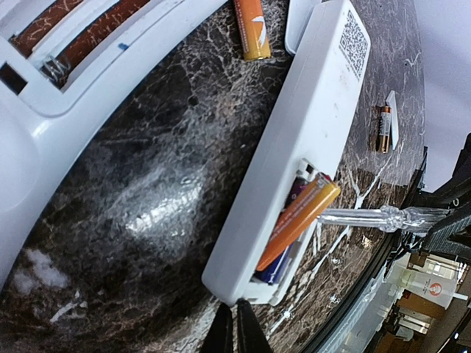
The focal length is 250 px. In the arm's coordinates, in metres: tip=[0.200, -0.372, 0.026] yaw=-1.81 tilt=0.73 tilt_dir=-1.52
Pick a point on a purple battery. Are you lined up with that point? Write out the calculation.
Purple battery: pixel (270, 275)
Spot straight below the gripper: (213, 294)
Error right in the picture ~ 0.014 m
Error up in the picture ~ 0.015 m
Picture right, in the arm's axes = (cos(yaw), sin(yaw)) = (cos(-1.81), sin(-1.81)) = (-0.237, -0.972)
Picture up, in the arm's axes = (-sin(yaw), cos(yaw)) = (0.972, -0.237)
Move = error right * picture right + error up * picture up = 0.014 * (-0.237, -0.972) + 0.015 * (0.972, -0.237) = (0.011, -0.017) m
Goal = tip + move = (0.200, -0.372) + (0.011, -0.017) = (0.211, -0.389) m
Length of the move = sqrt(0.011**2 + (-0.017)**2) = 0.02025 m
Lined up (within 0.02 m)? 0.02025 >= 0.02, so no
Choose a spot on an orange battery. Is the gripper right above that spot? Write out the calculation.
Orange battery: pixel (251, 18)
Spot straight below the gripper: (213, 294)
Error right in the picture ~ 0.013 m
Error up in the picture ~ 0.111 m
Picture right, in the arm's axes = (cos(yaw), sin(yaw)) = (cos(-1.81), sin(-1.81)) = (-0.237, -0.972)
Picture up, in the arm's axes = (-sin(yaw), cos(yaw)) = (0.972, -0.237)
Move = error right * picture right + error up * picture up = 0.013 * (-0.237, -0.972) + 0.111 * (0.972, -0.237) = (0.105, -0.039) m
Goal = tip + move = (0.200, -0.372) + (0.105, -0.039) = (0.305, -0.411) m
Length of the move = sqrt(0.105**2 + (-0.039)**2) = 0.112 m
Lined up (within 0.02 m)? 0.112 >= 0.02, so no
